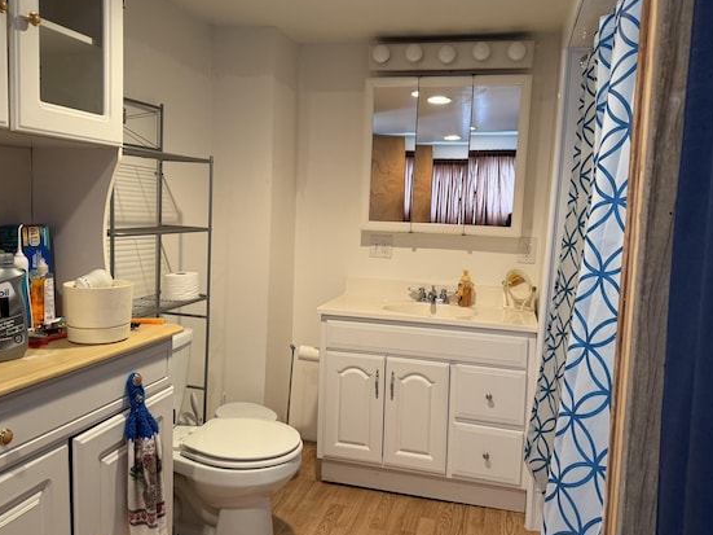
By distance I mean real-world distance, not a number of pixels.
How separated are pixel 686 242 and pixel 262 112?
8.03 ft

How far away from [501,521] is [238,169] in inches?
83.5

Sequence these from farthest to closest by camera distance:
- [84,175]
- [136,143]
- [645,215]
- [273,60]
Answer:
[273,60], [136,143], [84,175], [645,215]

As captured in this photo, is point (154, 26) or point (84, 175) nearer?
point (84, 175)

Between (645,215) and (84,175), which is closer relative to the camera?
(645,215)

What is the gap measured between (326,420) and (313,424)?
0.54m

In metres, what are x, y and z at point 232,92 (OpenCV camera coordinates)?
(-0.65, -0.91, 2.76)

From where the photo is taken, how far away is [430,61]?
275 cm

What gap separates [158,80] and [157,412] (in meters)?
1.48

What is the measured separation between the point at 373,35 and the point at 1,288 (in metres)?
2.17

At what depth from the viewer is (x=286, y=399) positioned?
314 cm

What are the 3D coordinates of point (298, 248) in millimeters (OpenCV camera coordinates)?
(-340, -114, 3124)

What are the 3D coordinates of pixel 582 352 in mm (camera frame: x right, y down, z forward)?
(469, 176, 1113)

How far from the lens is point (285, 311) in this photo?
305cm

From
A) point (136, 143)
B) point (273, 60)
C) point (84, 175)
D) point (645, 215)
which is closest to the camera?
point (645, 215)

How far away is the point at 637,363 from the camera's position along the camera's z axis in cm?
67

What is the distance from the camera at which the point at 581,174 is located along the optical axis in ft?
5.42

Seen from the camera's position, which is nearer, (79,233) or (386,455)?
(79,233)

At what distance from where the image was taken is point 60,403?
1.31 meters

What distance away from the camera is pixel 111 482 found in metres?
1.50

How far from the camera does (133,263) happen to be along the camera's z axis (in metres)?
2.30

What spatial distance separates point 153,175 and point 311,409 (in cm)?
159

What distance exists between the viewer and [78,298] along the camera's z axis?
146cm
